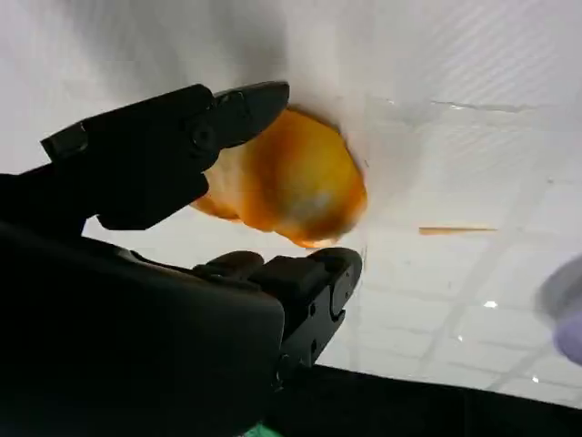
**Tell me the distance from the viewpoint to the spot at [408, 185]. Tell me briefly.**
Somewhere near 19.8 centimetres.

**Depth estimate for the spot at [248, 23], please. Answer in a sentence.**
I'd say 14.8 centimetres.

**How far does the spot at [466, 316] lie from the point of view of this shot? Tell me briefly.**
Somewhere near 30.5 centimetres.

